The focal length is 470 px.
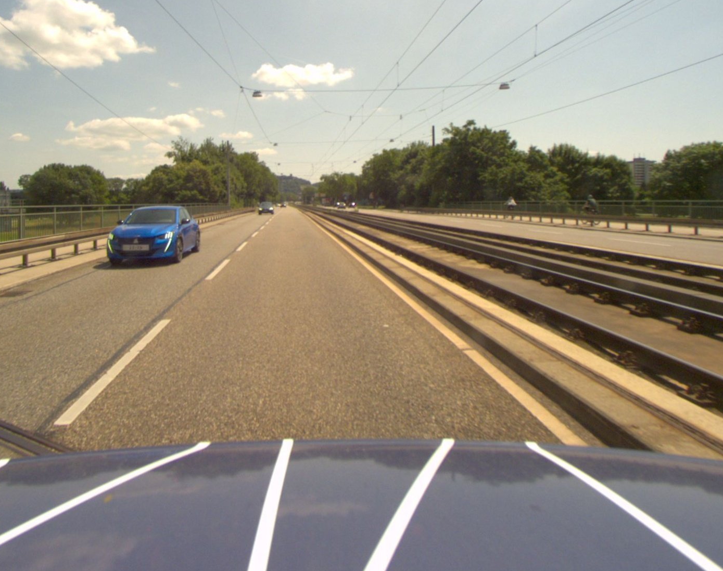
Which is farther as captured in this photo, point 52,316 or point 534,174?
point 534,174

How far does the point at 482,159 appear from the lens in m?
56.8

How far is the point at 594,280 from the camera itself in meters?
10.3

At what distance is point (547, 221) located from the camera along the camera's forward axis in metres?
36.0

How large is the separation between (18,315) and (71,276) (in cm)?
364

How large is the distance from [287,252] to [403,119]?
59.9ft

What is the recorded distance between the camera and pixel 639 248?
17776mm

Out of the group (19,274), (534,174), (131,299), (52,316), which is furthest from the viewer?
(534,174)

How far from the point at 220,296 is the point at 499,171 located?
5093 cm

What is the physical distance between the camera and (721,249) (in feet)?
61.9

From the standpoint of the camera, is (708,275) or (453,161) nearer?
(708,275)

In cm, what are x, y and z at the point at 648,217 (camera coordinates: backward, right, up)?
(-2863, 1544, 399)

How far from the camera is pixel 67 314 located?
6720mm

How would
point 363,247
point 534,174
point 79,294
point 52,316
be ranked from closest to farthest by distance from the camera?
point 52,316
point 79,294
point 363,247
point 534,174

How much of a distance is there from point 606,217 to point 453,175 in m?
34.5

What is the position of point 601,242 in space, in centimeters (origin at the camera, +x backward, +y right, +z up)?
(-2040, 922, 188)

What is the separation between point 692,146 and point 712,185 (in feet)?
28.2

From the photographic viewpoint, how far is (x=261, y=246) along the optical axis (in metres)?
16.1

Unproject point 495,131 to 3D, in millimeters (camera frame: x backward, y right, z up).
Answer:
(-59754, 16213, 19316)

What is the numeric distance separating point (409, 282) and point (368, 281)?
103 cm

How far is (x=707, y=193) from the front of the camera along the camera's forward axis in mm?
78990

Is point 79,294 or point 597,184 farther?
point 597,184

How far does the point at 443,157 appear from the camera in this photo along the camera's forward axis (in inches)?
2518
